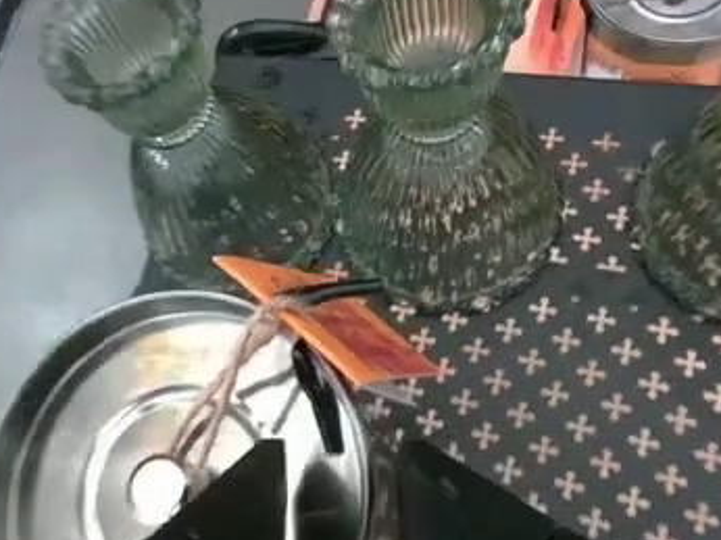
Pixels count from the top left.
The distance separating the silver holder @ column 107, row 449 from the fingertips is 4.4 cm.
